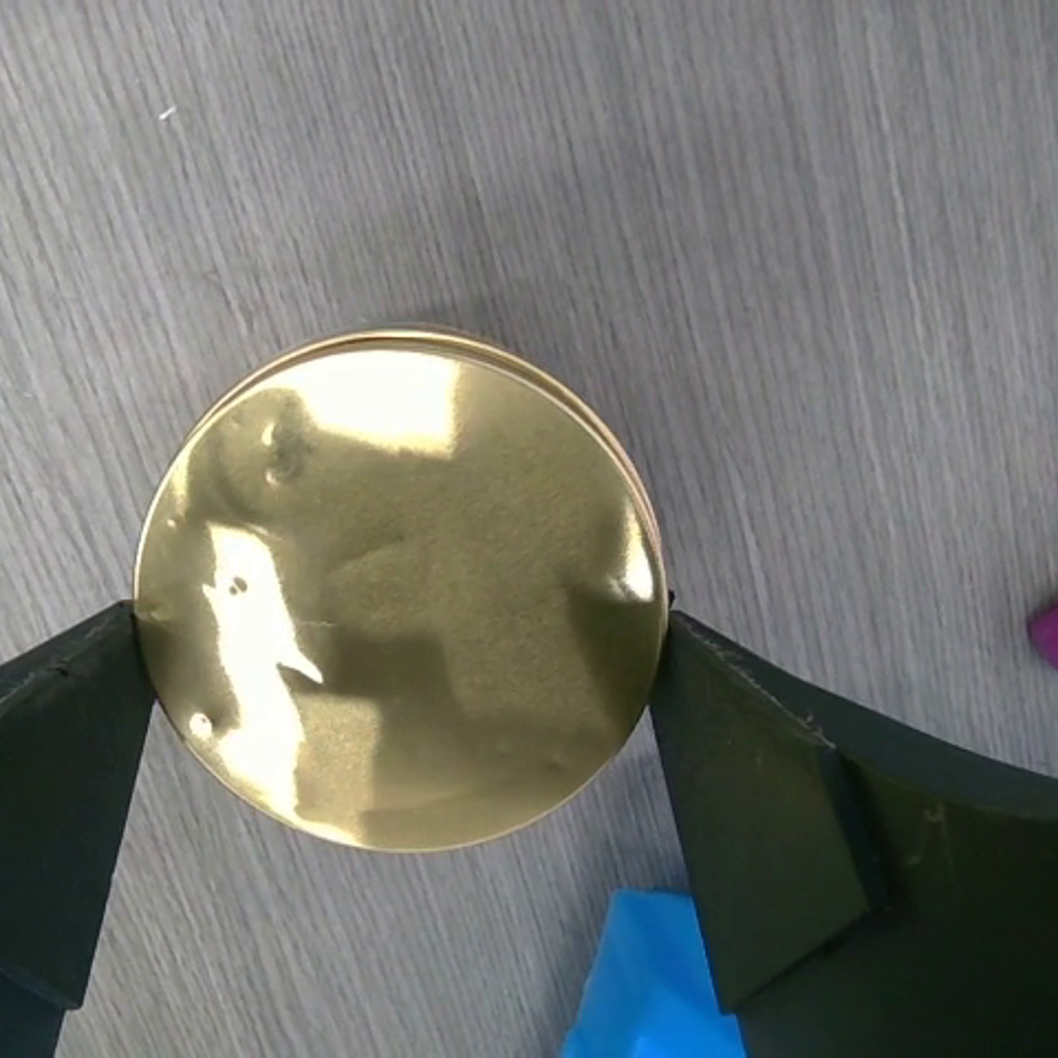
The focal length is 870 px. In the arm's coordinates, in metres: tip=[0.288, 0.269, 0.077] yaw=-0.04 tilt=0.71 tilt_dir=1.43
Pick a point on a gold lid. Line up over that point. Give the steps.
Gold lid: at (402, 600)
Where the gripper would land: (401, 632)
Gap right in the picture ~ -0.001 m
Gap up in the picture ~ 0.011 m
Picture right, in the arm's axes = (cos(yaw), sin(yaw)) = (cos(-0.04), sin(-0.04)) = (0.999, -0.040)
Picture up, in the arm's axes = (-sin(yaw), cos(yaw)) = (0.040, 0.999)
Move = gap right * picture right + gap up * picture up = -0.001 * (0.999, -0.040) + 0.011 * (0.040, 0.999) = (-0.001, 0.011) m
Target = tip + move = (0.288, 0.269) + (-0.001, 0.011) = (0.287, 0.280) m
Length of the move = sqrt((-0.001)**2 + 0.011**2) = 0.011 m
Lined up before the move (within 0.02 m)? 0.011 < 0.02, so yes
